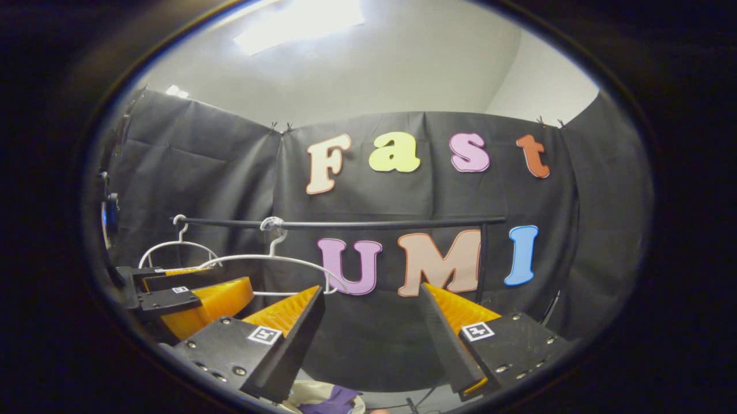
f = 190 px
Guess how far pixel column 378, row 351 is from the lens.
66.5 cm

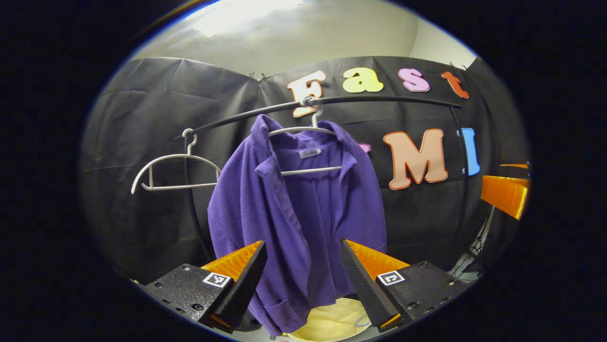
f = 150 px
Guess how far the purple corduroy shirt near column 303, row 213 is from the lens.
31.3 cm

